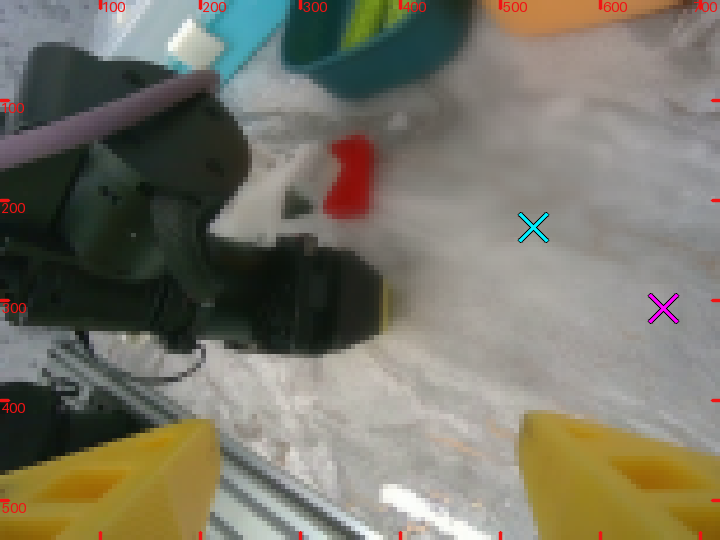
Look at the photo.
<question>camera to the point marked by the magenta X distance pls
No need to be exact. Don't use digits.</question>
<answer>twenty-one centimetres</answer>
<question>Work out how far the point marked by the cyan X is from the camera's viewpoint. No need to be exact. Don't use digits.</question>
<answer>twenty-seven centimetres</answer>
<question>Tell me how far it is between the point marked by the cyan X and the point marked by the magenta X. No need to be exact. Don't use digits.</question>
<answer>eight centimetres</answer>
